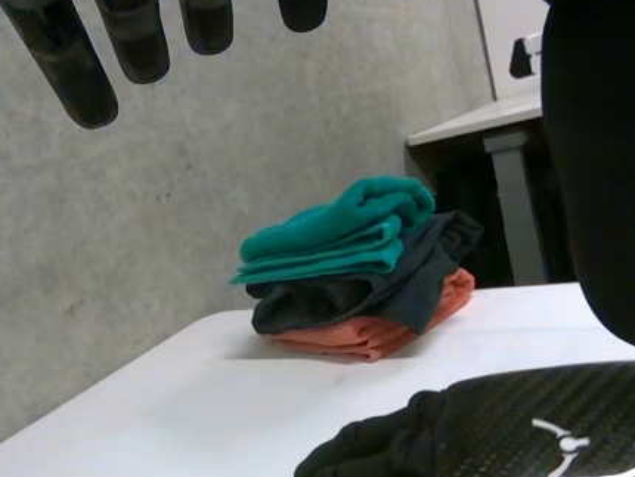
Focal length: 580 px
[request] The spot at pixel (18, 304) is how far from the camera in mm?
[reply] It's roughly 716 millimetres from the lens.
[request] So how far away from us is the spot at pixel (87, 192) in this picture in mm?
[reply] 819 millimetres, roughly.
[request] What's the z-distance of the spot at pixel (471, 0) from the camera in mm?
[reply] 2532 millimetres, roughly.
